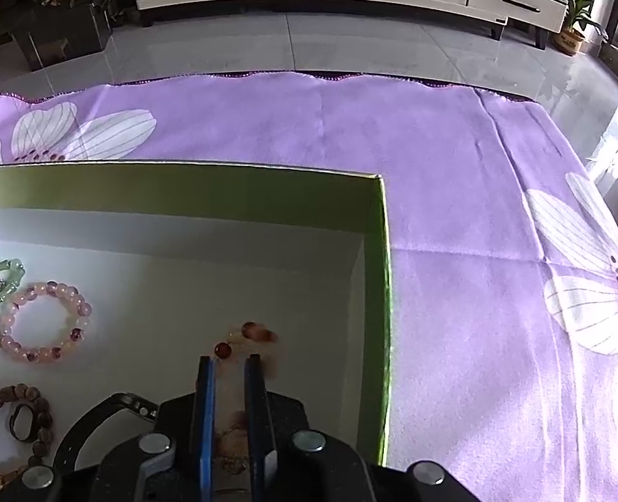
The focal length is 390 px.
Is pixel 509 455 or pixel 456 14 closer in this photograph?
pixel 509 455

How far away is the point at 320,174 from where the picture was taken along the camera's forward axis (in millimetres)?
147

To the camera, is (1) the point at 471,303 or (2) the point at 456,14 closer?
(1) the point at 471,303

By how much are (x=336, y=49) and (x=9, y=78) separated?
1.412 metres

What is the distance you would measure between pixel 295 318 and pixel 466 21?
1.869 meters

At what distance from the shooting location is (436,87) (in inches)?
13.15

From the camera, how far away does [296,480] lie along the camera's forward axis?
7.1 cm

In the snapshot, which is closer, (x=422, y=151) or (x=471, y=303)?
(x=471, y=303)

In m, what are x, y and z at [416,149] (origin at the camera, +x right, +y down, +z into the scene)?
(0.082, -0.075, 0.274)

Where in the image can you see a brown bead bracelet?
(0, 444)

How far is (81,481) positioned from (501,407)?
0.611 feet

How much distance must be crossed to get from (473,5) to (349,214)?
1.793m

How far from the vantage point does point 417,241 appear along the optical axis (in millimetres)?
224

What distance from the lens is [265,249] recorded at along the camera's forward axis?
18.8 centimetres

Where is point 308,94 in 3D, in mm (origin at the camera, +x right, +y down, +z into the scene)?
(4, -131, 307)

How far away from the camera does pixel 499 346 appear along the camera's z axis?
189 mm

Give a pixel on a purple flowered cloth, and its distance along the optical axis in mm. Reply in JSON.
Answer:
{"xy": [456, 163], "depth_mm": 270}

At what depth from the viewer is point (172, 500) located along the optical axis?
6.1 cm

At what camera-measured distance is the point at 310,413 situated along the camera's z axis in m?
0.161
